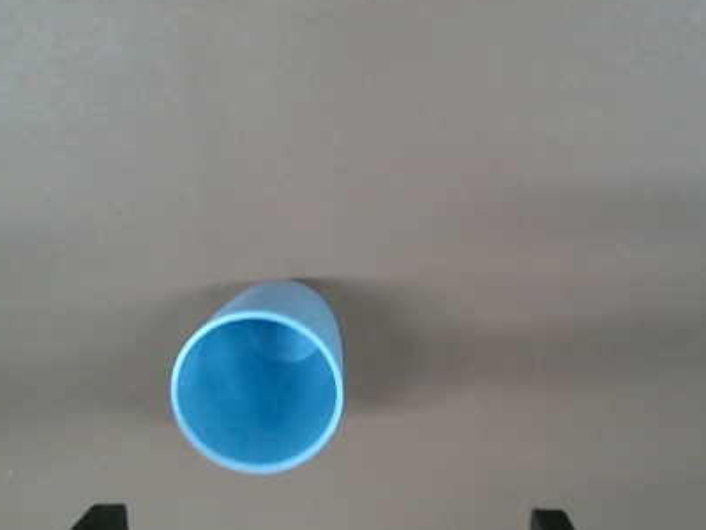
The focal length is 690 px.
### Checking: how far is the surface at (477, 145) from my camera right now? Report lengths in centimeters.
Estimated at 38.3cm.

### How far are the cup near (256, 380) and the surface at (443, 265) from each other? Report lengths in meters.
About 0.127m.

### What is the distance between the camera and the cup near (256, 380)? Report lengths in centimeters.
Approximately 39.2cm.

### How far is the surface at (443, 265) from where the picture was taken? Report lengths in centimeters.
Around 39.9cm.

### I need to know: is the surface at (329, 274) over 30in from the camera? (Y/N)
N

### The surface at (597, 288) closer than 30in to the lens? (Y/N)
Y

